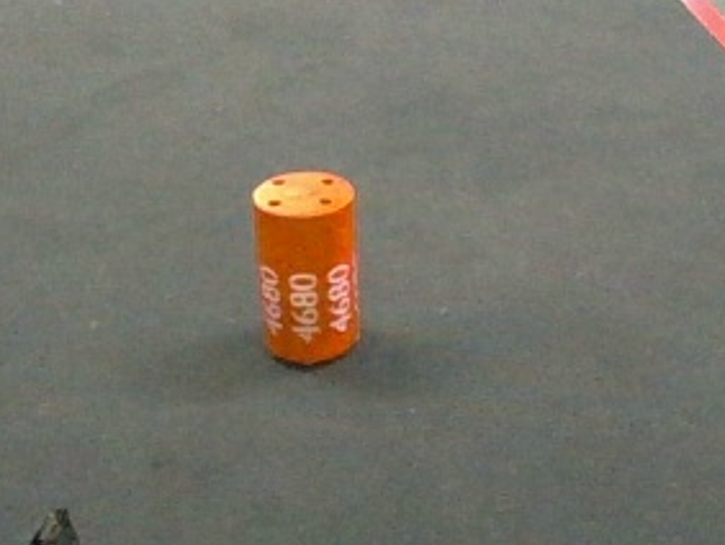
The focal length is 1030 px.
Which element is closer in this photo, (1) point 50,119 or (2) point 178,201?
(2) point 178,201

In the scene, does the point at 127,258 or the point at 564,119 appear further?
the point at 564,119

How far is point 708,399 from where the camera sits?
1.454ft

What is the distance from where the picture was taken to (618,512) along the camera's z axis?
383 mm

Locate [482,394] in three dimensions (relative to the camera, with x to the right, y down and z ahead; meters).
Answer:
(0.052, 0.054, 0.449)

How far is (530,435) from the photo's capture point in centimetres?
42.3

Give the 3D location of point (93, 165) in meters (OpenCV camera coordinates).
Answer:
(-0.176, -0.070, 0.682)

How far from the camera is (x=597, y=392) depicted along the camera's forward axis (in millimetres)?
448

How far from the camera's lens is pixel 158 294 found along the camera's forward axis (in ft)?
1.741

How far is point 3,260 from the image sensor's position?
56.7cm

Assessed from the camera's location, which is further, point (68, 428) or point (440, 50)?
point (440, 50)

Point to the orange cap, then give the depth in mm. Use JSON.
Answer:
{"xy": [309, 266], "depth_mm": 442}

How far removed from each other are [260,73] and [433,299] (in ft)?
1.294

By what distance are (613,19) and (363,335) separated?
2.007 feet

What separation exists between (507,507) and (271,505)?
8.9 cm

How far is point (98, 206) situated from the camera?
24.72 inches

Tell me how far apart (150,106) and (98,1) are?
1.085 feet

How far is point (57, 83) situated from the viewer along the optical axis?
834mm
